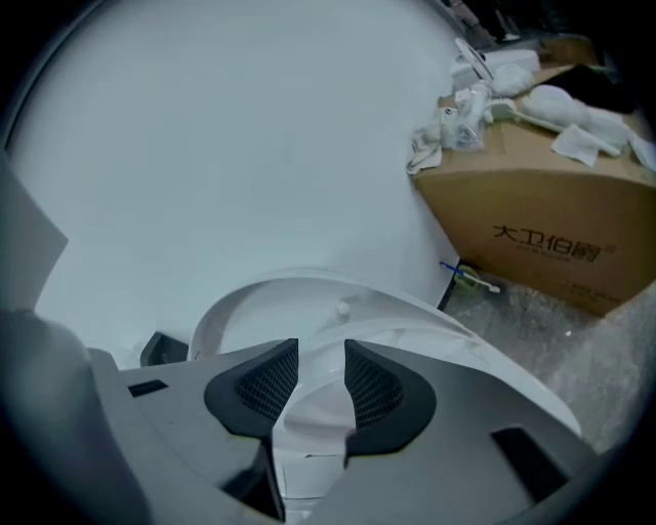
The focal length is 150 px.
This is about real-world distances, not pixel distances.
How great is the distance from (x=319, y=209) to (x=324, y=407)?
1.390 feet

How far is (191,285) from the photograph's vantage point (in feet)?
0.885

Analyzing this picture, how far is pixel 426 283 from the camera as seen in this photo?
0.580m

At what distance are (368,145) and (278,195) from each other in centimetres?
27.4

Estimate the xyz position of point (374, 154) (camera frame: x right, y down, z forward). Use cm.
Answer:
(13.1, -29.6, 35.4)

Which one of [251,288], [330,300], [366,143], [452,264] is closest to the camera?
[251,288]

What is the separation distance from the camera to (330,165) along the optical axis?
12.66 inches

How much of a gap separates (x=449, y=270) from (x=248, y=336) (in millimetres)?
847

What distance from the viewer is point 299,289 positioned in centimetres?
19.6

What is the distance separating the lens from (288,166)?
288mm

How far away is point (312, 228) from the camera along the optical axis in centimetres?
34.5

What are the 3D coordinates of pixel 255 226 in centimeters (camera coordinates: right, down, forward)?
(-14.3, -7.9, 29.6)

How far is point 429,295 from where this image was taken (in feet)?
2.019

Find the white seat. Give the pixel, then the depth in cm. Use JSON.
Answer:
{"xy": [410, 329], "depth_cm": 25.5}

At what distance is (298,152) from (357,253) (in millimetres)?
282

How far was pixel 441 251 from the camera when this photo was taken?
577mm

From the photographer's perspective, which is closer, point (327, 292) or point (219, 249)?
point (327, 292)

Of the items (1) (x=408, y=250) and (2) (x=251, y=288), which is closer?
(2) (x=251, y=288)
